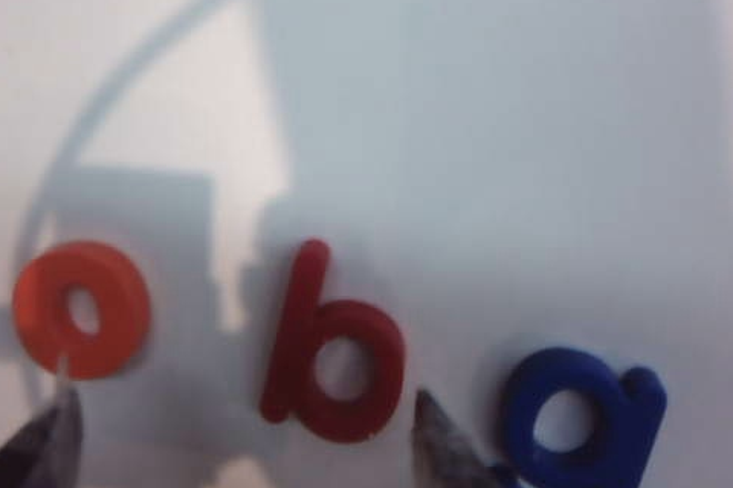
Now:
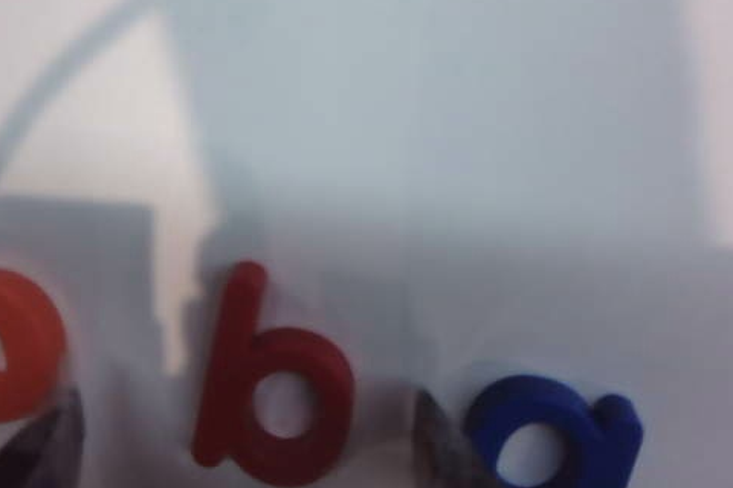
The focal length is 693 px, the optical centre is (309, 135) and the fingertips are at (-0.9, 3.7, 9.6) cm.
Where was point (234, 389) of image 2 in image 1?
[298, 353]
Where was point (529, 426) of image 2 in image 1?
[563, 392]
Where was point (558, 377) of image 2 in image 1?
[590, 350]
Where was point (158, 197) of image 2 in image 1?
[240, 176]
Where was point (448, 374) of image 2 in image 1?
[491, 344]
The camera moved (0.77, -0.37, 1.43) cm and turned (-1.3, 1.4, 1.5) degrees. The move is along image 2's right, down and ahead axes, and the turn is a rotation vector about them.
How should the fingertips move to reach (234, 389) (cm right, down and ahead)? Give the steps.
In image 1: (298, 353)
Lens distortion: small
Corrected for the turn = (298, 353) rotated by (1.3, -1.4, -1.5) degrees = (287, 336)
Parallax in x = 287 − 234 = 53 px
Pixels from centre = 287 − 309 = -22 px
Depth = (focal length × move right − pixels from centre × move ahead) ÷ parallax = (693 × 0.77 − (-22) × 1.43) ÷ 53 = (533.61 − (-31.46)) ÷ 53 = 565.07 ÷ 53 = 10.7 cm
Right of the camera = (x − centre x) × depth ÷ focal length = (234 − 309) × 10.7 ÷ 693 = -1.2 cm
Down from the camera = (y − centre y) × depth ÷ focal length = (389 − 135) × 10.7 ÷ 693 = 3.9 cm
From the fingertips = (right, down, depth) − fingertips = (-1.2, 3.9, 10.7) − (-0.9, 3.7, 9.6) = (-0.3, 0.2, 1.1) cm
If I closed now, would that point be between the fingertips? maybe
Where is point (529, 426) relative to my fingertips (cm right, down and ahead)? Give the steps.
In image 1: (563, 392)
Lens distortion: small
Corrected for the turn = (563, 392) rotated by (1.3, -1.4, -1.5) degrees = (548, 366)
Parallax in y = 366 − 426 = -60 px
Pixels from centre = 366 − 135 = 231 px
Depth = (focal length × move down − pixels from centre × move ahead) ÷ parallax = (693 × (-0.37) − 231 × 1.43) ÷ (-60) = (-256.41 − 330.33) ÷ (-60) = -586.74 ÷ (-60) = 9.8 cm
Right of the camera = (x − centre x) × depth ÷ focal length = (529 − 309) × 9.8 ÷ 693 = 3.1 cm
Down from the camera = (y − centre y) × depth ÷ focal length = (426 − 135) × 9.8 ÷ 693 = 4.1 cm
From the fingertips = (right, down, depth) − fingertips = (3.1, 4.1, 9.8) − (-0.9, 3.7, 9.6) = (4.0, 0.4, 0.2) cm
If I closed now, would that point be between the fingertips? maybe
